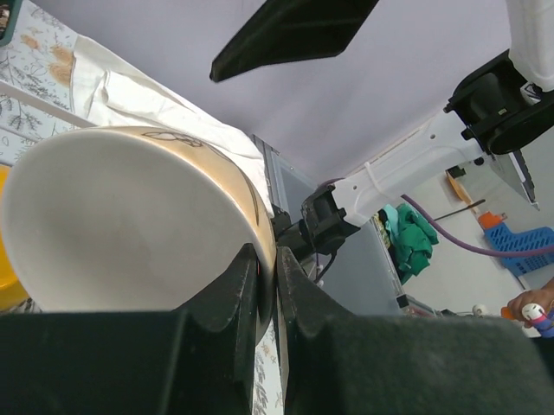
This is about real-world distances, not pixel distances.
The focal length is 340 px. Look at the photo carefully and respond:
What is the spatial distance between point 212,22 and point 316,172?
1.452 ft

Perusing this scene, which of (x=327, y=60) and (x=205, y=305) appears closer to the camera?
(x=205, y=305)

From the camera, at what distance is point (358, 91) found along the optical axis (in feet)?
2.310

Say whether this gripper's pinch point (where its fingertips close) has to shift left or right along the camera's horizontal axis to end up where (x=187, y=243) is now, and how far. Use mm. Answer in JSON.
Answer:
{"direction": "left", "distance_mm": 38}

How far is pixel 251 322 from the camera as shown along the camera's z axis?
0.099 m

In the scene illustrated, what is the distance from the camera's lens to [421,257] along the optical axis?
1.218 metres

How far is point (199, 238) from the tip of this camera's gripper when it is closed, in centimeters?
3.2

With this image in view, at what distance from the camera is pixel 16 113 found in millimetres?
358

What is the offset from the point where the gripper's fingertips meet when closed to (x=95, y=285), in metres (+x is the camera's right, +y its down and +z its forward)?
(-0.083, 0.018, 0.014)

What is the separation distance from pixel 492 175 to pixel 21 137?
8.973 ft

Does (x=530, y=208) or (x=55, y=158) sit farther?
(x=530, y=208)

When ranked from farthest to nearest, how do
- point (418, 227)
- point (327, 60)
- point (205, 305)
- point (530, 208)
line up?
point (530, 208), point (418, 227), point (327, 60), point (205, 305)

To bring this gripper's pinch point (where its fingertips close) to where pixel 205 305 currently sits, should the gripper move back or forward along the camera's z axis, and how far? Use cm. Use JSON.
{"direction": "back", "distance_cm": 6.9}

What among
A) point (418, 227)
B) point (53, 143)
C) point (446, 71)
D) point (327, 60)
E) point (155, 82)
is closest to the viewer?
point (53, 143)

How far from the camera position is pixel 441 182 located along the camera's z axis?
2543 millimetres

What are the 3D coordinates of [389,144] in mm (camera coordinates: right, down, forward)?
(298, -164, 841)

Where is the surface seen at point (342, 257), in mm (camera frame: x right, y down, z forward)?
(165, 107, 778)

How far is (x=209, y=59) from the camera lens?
0.604m

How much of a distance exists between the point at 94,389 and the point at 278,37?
16.1cm

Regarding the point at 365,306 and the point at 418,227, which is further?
the point at 418,227

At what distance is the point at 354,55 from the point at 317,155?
254 mm

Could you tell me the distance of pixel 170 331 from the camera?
3.4 cm

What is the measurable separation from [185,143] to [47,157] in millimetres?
52

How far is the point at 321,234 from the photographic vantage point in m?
0.517

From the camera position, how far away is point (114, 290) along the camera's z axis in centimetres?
16.7

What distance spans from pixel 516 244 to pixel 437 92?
182.0cm

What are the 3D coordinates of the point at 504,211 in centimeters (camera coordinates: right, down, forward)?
(154.6, 0.5, 221.8)
